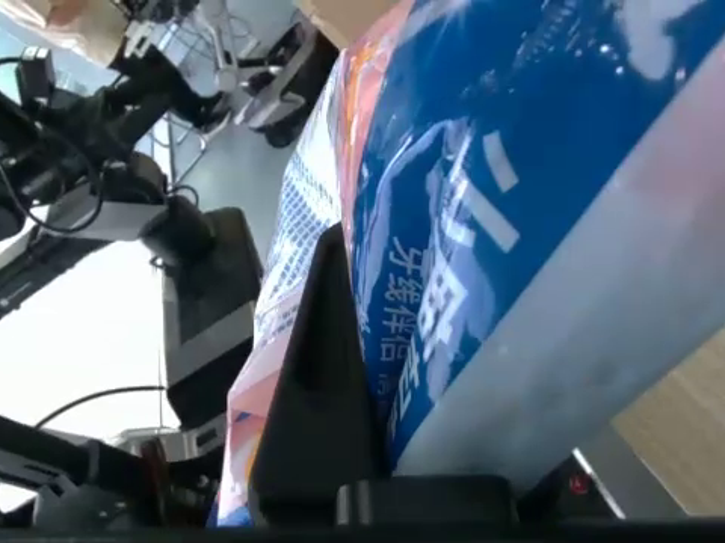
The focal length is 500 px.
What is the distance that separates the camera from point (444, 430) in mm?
69

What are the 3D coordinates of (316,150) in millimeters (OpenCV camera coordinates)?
(-12, -32, 127)

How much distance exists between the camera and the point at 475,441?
2.72 inches

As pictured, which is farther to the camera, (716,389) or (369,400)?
(716,389)

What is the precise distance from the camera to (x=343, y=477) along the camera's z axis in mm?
72

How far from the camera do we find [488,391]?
63 mm

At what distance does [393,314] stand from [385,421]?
1.9 centimetres

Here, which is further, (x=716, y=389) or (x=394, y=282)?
(x=716, y=389)

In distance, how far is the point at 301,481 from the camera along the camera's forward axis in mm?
71

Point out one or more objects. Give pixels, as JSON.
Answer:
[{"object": "packet", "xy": [524, 240]}]

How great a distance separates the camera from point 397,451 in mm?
74

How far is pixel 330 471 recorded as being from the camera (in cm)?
7.2

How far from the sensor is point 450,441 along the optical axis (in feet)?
0.229

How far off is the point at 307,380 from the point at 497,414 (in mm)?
32

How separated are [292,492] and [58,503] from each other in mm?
413

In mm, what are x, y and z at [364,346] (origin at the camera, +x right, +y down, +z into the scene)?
(0, 12, 80)
